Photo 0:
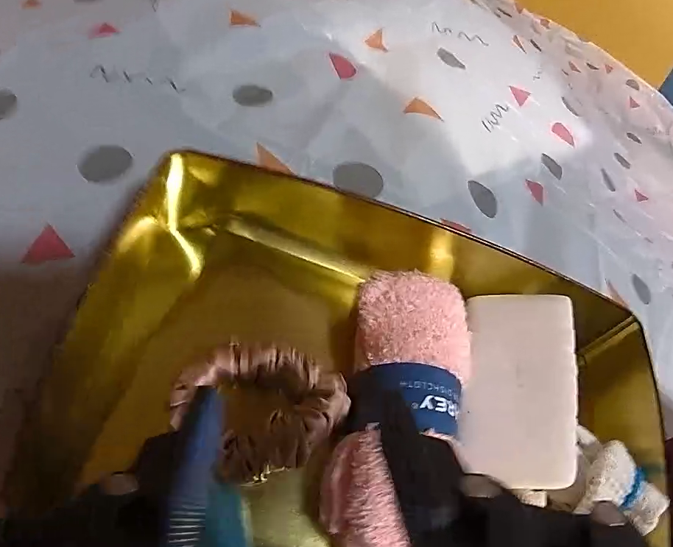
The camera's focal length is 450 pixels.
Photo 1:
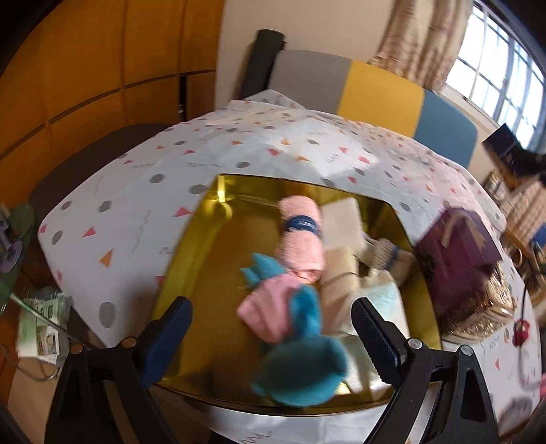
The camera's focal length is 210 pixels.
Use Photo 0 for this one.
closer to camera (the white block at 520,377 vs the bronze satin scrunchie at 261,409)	bronze satin scrunchie
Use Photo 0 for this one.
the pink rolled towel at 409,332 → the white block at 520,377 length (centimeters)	6.3
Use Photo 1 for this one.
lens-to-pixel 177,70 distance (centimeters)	79.8
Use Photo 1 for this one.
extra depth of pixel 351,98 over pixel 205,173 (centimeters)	38.7
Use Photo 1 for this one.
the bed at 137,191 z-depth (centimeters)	33.1
